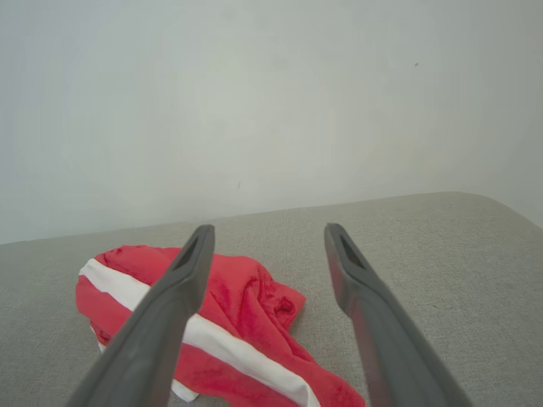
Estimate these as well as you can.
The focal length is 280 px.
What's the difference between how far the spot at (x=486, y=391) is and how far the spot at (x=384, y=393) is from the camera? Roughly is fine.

Approximately 13 centimetres.

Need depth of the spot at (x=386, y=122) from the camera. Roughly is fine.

Approximately 54 centimetres.

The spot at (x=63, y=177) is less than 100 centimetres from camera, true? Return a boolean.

True

